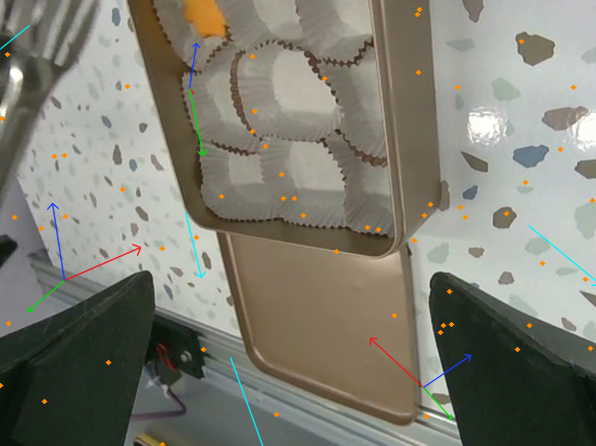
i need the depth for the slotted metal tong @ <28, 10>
25.5 cm
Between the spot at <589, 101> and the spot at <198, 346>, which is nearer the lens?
The spot at <589, 101>
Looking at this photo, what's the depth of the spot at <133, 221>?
55.6 cm
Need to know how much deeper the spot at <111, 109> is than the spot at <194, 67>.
12.7 cm
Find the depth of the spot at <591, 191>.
26.0 cm
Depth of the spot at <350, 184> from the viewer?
31.7 cm
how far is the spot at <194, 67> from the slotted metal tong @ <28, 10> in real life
12.5 cm
